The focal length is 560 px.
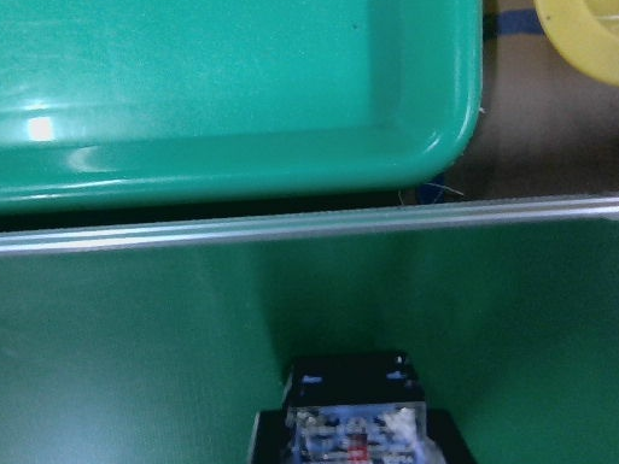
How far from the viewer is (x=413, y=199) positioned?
0.213 metres

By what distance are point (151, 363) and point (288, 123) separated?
9.9 centimetres

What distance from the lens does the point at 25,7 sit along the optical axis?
0.197 metres

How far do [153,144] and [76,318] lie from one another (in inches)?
3.09

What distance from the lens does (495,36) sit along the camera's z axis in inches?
7.91

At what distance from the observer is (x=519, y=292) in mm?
151

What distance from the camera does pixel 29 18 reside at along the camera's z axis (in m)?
0.198

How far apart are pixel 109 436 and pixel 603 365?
0.463ft

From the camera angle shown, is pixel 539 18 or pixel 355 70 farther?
pixel 355 70

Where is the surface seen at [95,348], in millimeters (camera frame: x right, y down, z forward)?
(-59, 32, 154)

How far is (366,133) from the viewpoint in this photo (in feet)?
0.663

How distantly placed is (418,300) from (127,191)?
0.102 metres

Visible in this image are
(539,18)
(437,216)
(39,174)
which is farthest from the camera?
(39,174)

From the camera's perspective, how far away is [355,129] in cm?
20.5

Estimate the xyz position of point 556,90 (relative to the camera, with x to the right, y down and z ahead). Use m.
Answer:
(0.090, -0.052, 0.205)

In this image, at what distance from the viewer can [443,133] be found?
0.185 meters

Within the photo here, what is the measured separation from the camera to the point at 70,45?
200 mm

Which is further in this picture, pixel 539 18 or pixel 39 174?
pixel 39 174

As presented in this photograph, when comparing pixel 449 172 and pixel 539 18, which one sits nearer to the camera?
pixel 539 18

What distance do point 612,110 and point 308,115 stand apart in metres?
0.112

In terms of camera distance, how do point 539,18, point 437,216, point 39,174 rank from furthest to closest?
point 39,174, point 539,18, point 437,216

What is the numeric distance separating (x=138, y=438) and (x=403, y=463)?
0.251 ft

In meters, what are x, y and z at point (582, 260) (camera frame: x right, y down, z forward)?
(0.073, 0.008, 0.149)
